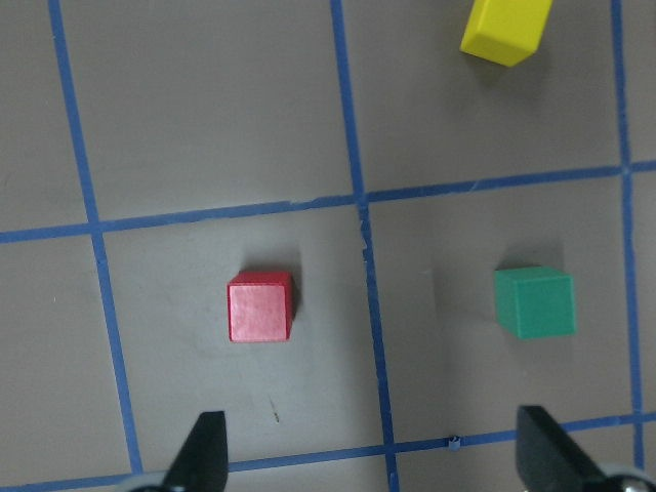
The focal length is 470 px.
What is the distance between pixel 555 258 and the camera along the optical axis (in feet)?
1.36

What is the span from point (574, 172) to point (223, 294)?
1.047ft

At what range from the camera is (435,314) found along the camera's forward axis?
41.9cm

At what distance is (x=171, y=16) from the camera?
380mm

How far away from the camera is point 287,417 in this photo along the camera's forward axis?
429mm

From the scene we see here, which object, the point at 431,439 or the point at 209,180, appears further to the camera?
the point at 431,439

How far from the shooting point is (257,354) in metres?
0.42

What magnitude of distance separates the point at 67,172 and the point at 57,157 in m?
0.01

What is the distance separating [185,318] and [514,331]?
278 mm

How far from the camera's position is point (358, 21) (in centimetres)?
38.4

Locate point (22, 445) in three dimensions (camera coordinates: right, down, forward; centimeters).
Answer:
(-28.1, 18.1, 42.6)

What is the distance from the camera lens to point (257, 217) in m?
0.40

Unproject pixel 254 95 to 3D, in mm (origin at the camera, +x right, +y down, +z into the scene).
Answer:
(-64, -123, 390)

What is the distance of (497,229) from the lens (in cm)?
41.0

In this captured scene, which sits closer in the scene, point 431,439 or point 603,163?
point 603,163

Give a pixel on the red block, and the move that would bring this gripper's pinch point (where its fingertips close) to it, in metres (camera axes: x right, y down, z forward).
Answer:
[260, 308], offset (-0.067, -0.010, 0.208)

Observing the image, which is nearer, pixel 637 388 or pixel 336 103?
pixel 336 103

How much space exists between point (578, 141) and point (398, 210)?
0.16m
